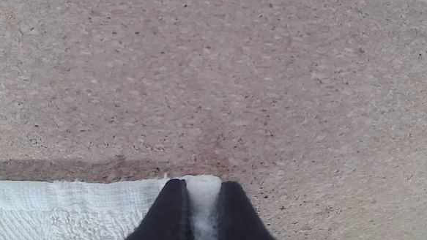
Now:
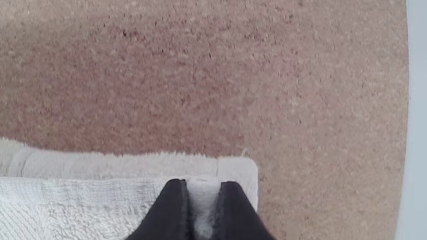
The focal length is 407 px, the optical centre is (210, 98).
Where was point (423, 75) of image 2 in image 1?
out of view
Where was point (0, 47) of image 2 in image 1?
out of view
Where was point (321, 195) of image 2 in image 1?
out of view
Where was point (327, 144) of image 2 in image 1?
out of view
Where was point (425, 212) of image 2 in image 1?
out of view
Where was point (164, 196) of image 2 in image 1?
on the gripper
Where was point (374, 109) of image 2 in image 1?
out of view
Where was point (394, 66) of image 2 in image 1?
out of view
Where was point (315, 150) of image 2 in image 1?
out of view
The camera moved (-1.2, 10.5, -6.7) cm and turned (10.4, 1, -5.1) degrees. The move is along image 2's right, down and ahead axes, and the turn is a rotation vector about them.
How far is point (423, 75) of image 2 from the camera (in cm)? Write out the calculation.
Same point in image 1: out of view, so can't triangulate
Estimated depth ≈ 17.4 cm
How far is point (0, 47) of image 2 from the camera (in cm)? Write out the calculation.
Same point in image 1: out of view, so can't triangulate
Estimated depth ≈ 15.6 cm
